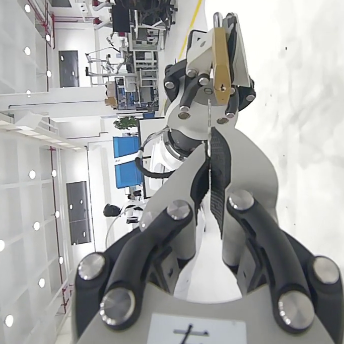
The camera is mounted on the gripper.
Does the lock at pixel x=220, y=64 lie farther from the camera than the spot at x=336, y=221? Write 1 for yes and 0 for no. 0
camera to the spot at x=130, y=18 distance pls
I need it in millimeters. about 4251 millimeters
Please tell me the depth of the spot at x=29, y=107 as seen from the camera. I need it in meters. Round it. about 4.69 meters
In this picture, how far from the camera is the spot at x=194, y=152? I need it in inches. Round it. about 5 inches
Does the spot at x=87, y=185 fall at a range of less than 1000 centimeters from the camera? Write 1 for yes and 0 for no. 1
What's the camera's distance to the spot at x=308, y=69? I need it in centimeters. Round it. about 27 centimeters
